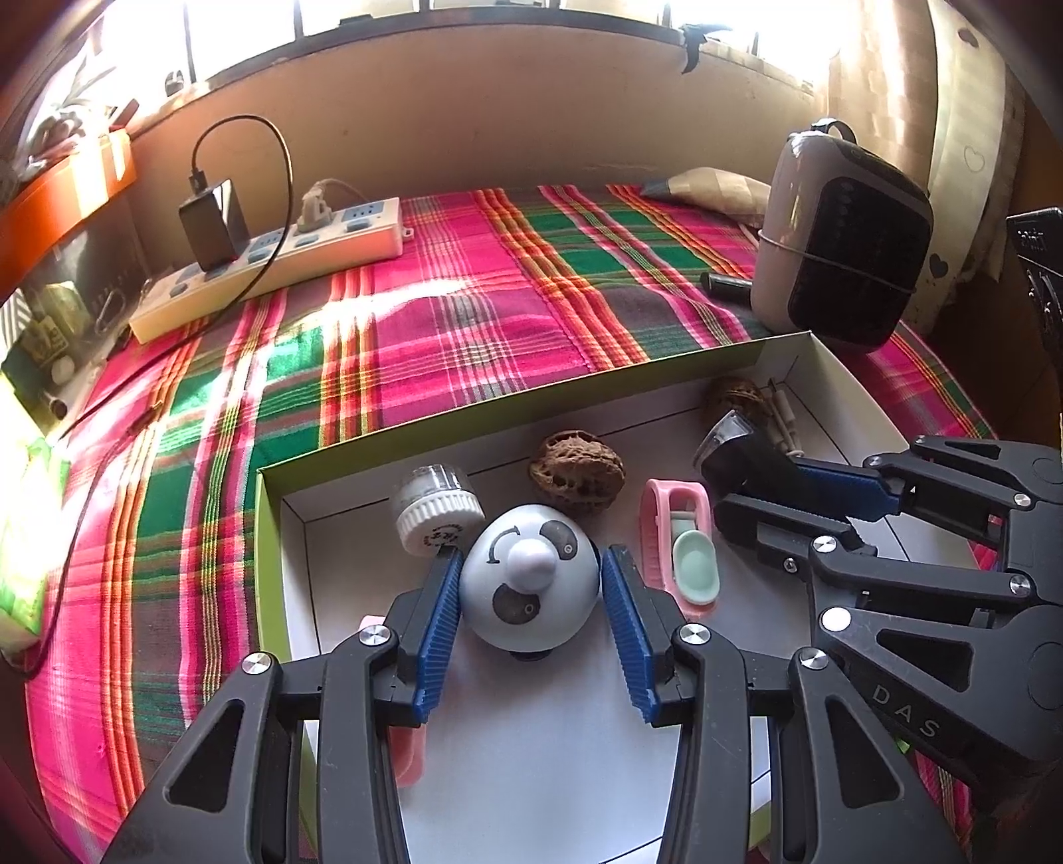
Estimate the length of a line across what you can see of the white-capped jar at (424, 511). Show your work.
Physical size ≈ 2.6 cm
Endpoints: (394, 525), (473, 491)
Size in pixels = √((473 - 394)² + (525 - 491)²) = 86 px
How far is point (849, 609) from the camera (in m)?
0.07
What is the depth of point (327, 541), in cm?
13.1
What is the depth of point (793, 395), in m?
0.18
